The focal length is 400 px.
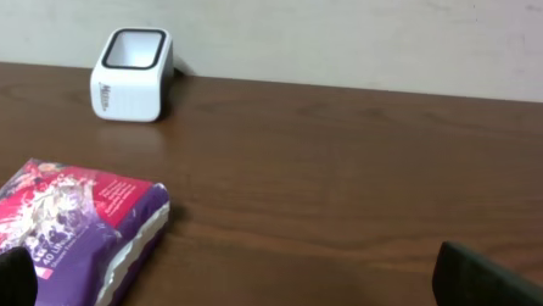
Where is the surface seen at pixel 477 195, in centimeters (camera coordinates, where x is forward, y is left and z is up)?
(40.0, -19.5, -4.0)

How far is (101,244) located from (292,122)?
311 millimetres

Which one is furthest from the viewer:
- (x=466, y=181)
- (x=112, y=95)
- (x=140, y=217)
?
(x=112, y=95)

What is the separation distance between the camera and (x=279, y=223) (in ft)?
1.15

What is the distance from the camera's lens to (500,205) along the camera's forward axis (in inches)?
15.34

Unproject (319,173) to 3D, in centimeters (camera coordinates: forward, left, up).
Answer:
(41.6, -4.8, -2.1)

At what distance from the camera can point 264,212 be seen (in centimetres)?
36.0

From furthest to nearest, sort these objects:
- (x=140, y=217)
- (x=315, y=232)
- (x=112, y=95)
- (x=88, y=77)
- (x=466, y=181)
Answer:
1. (x=88, y=77)
2. (x=112, y=95)
3. (x=466, y=181)
4. (x=315, y=232)
5. (x=140, y=217)

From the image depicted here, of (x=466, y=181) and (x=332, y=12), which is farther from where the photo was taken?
(x=332, y=12)

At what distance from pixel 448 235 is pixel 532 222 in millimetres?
82

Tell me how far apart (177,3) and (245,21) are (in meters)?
0.10

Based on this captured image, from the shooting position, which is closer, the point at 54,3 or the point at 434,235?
the point at 434,235

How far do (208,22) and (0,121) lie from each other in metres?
0.31

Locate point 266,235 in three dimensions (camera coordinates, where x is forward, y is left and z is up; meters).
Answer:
(0.337, 0.006, -0.069)

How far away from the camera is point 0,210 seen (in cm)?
25.8

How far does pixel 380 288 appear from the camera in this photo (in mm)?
300

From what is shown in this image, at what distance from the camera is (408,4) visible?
53.2cm

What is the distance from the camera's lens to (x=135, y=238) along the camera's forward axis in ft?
0.86

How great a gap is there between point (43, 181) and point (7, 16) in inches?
18.25

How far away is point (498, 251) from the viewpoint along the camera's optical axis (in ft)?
1.11

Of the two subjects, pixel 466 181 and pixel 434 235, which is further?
pixel 466 181

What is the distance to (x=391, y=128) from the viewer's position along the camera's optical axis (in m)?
0.50

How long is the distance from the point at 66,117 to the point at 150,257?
0.897 feet
